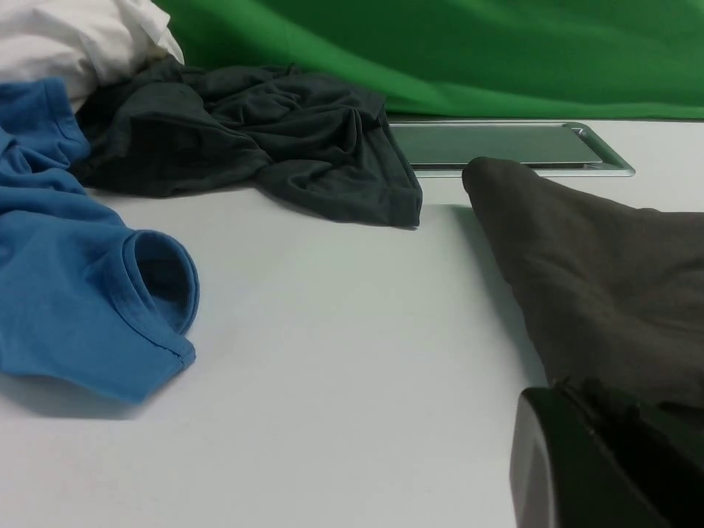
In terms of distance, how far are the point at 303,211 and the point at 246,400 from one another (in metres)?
0.20

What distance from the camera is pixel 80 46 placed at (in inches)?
19.40

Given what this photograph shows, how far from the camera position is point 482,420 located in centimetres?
32.0

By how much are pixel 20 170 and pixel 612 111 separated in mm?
533

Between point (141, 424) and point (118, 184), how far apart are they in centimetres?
24.7

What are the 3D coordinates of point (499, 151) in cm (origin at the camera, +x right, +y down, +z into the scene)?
(13.0, -9.9, 59.3)

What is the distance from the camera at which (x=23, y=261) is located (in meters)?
0.35

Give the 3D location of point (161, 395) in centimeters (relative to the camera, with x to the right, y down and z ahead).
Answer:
(-9.5, 6.6, 32.6)

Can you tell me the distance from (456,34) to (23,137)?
381 mm

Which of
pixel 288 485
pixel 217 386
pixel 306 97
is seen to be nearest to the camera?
pixel 288 485

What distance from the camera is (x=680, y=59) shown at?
0.64m

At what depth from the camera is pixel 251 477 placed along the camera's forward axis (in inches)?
11.27

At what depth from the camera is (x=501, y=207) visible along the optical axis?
1.437 feet

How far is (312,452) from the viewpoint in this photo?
0.983 feet

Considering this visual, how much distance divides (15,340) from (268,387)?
0.415ft

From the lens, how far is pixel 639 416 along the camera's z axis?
106 millimetres

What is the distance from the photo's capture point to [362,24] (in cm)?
60.5

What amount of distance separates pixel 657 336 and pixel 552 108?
1.207ft

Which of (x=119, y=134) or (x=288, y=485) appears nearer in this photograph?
(x=288, y=485)

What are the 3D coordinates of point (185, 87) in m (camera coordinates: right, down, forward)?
(-0.129, -0.137, 0.513)

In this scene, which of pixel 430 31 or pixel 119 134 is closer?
pixel 119 134

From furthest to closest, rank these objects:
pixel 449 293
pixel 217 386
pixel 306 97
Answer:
pixel 306 97
pixel 449 293
pixel 217 386

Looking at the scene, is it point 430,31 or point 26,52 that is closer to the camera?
point 26,52
